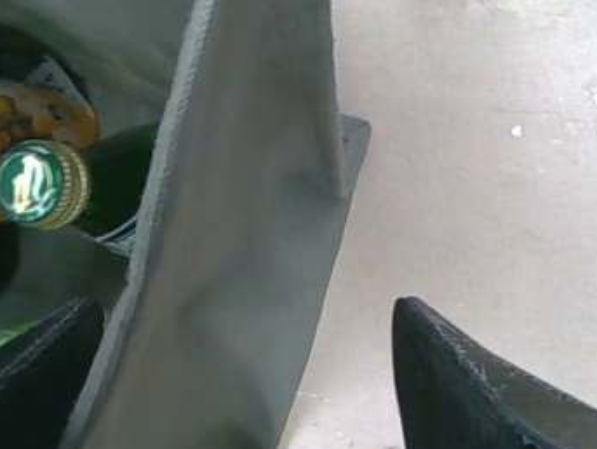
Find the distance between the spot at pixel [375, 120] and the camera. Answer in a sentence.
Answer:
From where the picture was taken, the spot at pixel [375, 120] is about 37.1 centimeters away.
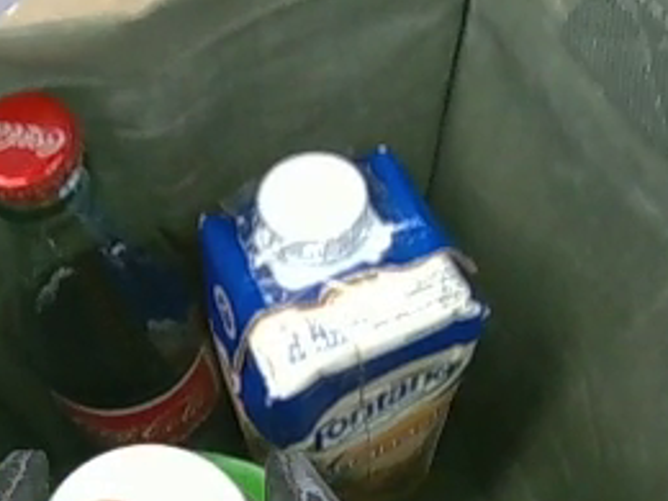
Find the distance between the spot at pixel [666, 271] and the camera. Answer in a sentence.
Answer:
From where the picture was taken, the spot at pixel [666, 271] is about 25.8 centimeters away.
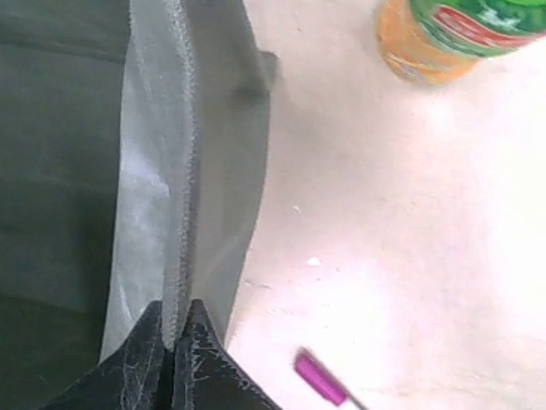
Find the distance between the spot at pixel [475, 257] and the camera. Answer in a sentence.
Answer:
From where the picture was taken, the spot at pixel [475, 257] is about 38.7 centimeters away.
